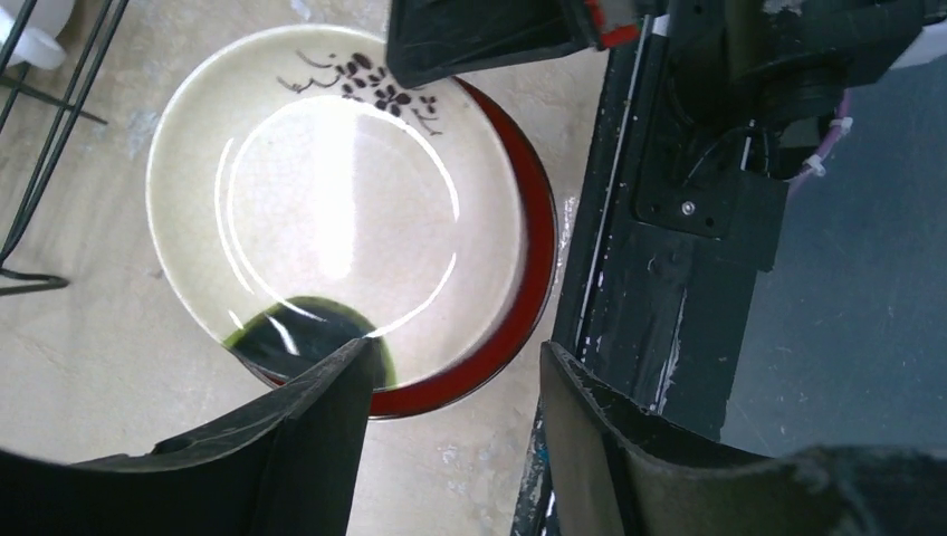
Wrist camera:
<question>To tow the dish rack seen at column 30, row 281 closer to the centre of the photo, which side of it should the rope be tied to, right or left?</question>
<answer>Right</answer>
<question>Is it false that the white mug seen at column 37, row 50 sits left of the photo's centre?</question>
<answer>No</answer>
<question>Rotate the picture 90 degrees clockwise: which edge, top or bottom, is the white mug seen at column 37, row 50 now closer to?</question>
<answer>Top</answer>
